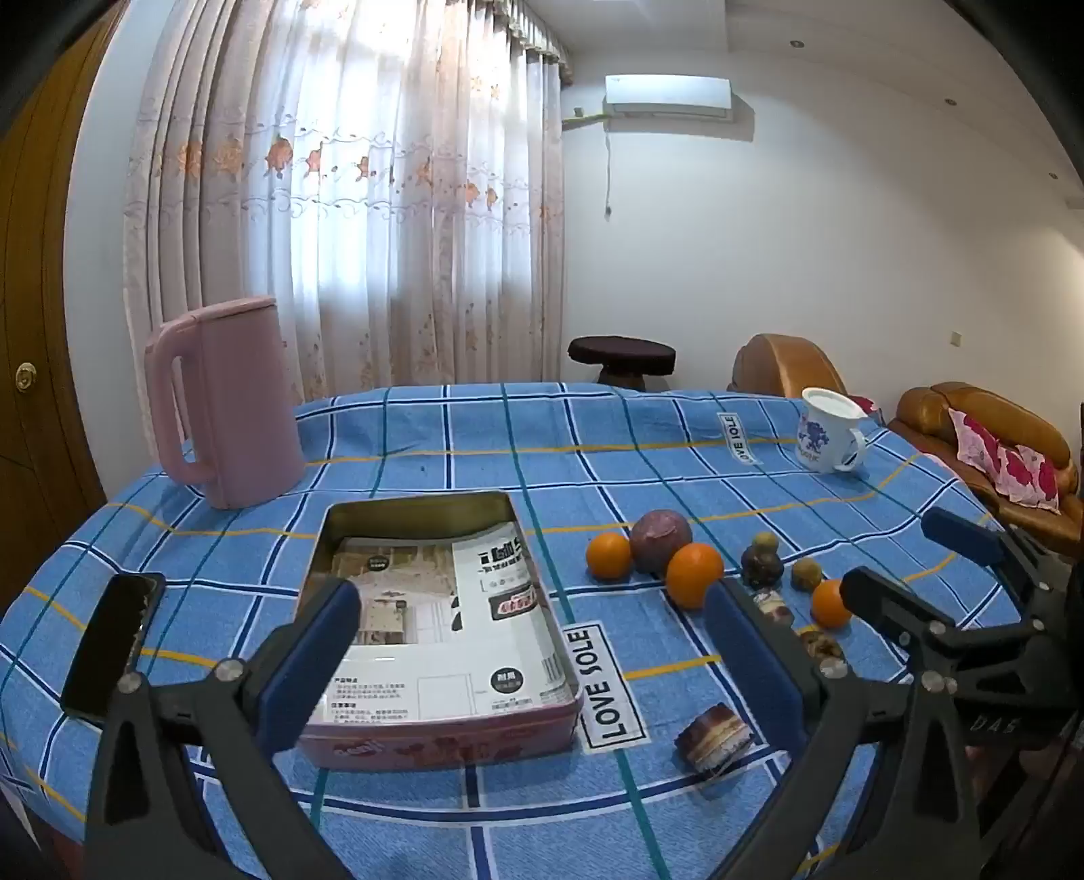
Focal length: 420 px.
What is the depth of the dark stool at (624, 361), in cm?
228.7
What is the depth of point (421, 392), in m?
0.529
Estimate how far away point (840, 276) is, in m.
1.840
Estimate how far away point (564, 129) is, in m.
2.096
